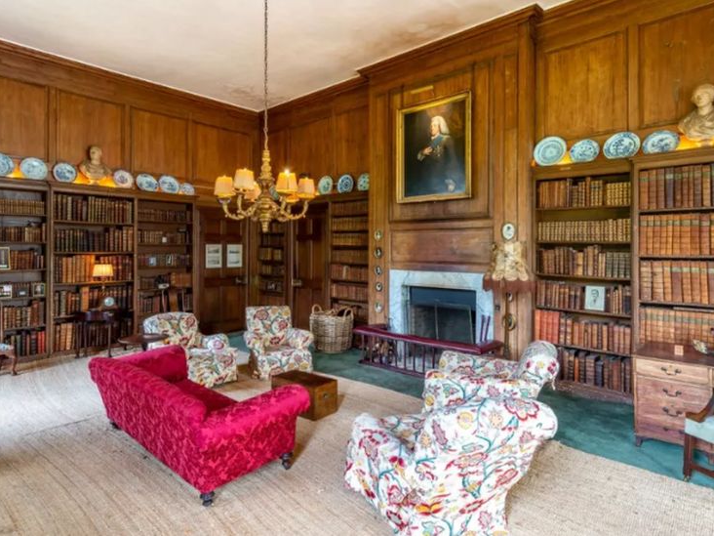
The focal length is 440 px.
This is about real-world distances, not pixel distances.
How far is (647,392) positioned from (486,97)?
3587mm

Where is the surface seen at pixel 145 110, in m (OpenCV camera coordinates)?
(-3.48, -2.58, 6.91)

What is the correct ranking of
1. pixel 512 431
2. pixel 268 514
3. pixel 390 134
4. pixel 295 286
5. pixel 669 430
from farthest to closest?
pixel 295 286
pixel 390 134
pixel 669 430
pixel 268 514
pixel 512 431

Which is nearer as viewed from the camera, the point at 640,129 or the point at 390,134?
the point at 640,129

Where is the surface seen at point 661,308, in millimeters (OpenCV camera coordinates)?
(2878, 381, 4476)

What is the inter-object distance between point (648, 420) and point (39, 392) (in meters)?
5.75

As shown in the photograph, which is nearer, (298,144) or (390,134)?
(390,134)

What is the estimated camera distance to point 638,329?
14.5 ft

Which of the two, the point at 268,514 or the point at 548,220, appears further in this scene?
the point at 548,220

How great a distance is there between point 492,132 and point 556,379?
2.93 metres

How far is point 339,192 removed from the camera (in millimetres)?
7245

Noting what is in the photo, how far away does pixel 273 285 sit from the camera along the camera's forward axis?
8.34 metres

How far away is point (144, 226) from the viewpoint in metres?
7.03

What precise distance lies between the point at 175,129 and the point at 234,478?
20.8 ft

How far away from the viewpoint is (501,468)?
2.22 metres

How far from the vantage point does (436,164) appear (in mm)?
5832

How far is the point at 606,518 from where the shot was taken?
105 inches

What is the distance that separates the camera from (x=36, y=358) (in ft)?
18.5

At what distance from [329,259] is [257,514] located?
16.8 feet

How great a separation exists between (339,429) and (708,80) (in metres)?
4.65

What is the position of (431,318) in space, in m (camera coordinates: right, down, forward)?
(0.99, 0.69, 6.10)

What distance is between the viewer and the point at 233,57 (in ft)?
19.7

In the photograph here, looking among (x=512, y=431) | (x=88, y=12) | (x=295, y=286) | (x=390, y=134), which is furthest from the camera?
(x=295, y=286)
